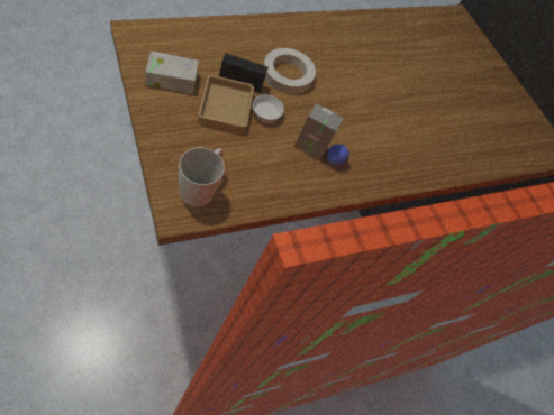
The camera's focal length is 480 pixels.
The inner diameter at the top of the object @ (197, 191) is 2.9 inches.
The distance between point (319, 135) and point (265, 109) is 5.8 inches.
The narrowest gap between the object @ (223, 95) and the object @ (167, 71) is 0.8 inches.
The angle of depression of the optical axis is 57°.
